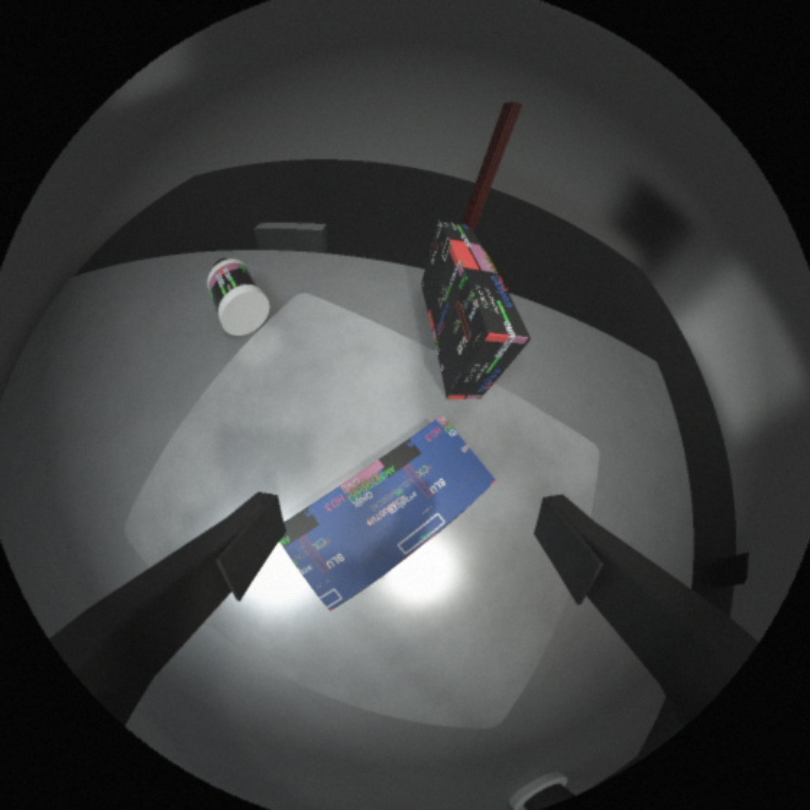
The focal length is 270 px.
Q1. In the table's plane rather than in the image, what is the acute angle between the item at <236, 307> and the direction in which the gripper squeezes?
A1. 49°

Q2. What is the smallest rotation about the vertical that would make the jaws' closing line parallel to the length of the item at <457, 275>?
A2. 83°

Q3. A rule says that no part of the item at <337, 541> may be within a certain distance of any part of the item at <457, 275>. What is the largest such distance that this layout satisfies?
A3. 35 millimetres

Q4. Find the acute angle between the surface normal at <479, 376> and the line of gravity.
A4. 90°

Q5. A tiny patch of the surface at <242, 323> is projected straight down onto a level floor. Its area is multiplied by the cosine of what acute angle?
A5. 90°

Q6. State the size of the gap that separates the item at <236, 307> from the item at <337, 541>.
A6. 213 millimetres

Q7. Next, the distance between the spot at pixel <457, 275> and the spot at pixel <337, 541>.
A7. 248 millimetres

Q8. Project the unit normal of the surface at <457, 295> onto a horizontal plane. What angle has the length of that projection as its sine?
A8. 90°

